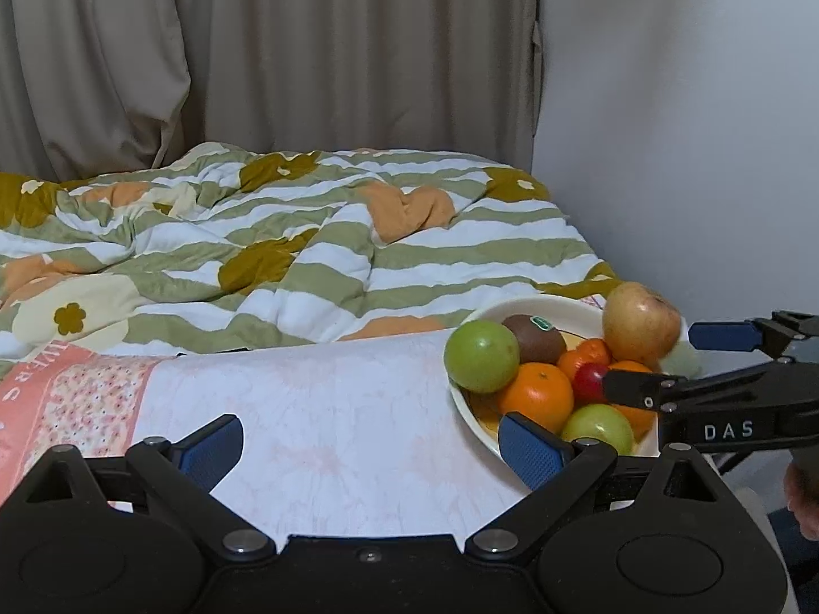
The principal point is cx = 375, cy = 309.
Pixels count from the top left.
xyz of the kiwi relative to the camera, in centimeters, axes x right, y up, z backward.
13.2, -0.9, -32.2
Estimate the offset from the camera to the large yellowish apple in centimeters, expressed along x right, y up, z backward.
20.7, -0.1, -27.9
